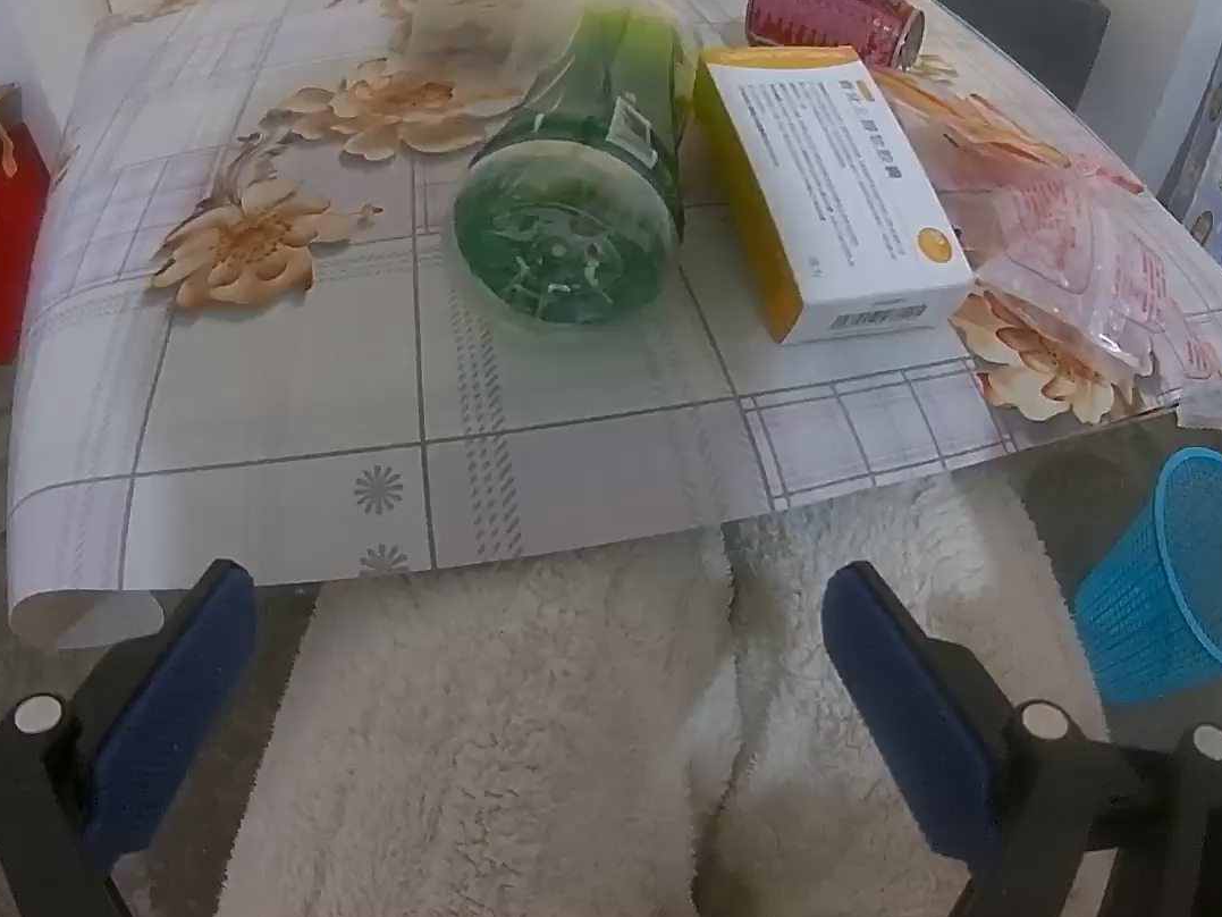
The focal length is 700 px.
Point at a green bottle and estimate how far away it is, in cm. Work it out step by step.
Location: (571, 202)
Opposite edges: (505, 122), (681, 201)
Size in the image = sqrt((681 - 505)^2 + (201 - 122)^2) = 193 px
Real size ≈ 5.4 cm
Distance = focal length * real size / size in the image = 700 * 5.4 / 193 = 19.6 cm
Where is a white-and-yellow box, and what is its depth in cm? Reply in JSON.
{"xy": [848, 238], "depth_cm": 20.0}
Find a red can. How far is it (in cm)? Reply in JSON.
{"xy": [803, 2], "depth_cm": 31.1}
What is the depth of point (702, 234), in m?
0.255
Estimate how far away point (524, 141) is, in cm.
18.2
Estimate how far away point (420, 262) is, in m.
0.248
